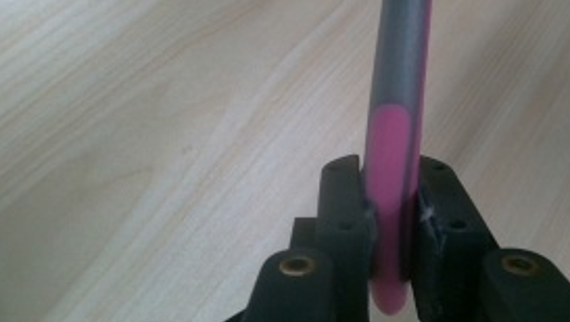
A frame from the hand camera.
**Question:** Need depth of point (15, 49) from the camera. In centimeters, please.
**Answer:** 19.6

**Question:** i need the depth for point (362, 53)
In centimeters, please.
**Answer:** 19.7

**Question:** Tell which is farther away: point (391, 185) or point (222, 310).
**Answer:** point (222, 310)

